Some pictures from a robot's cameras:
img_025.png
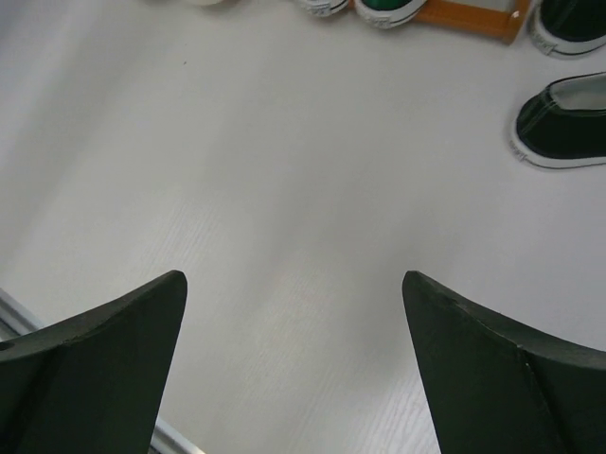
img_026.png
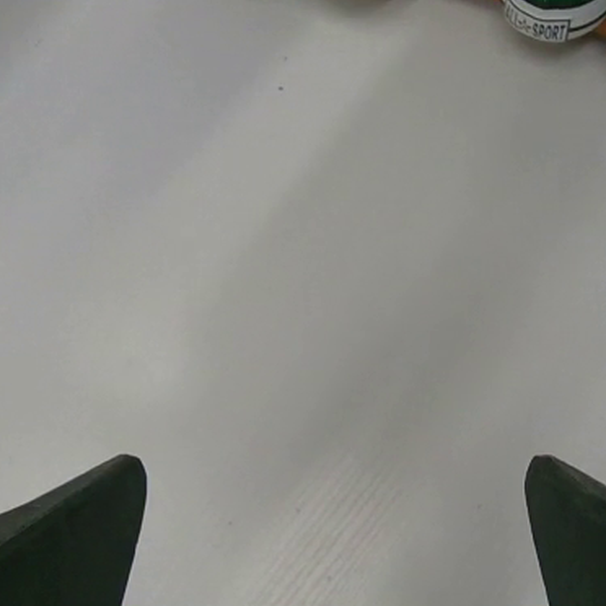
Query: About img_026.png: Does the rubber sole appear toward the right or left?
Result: Right.
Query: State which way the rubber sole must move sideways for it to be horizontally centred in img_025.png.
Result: Left.
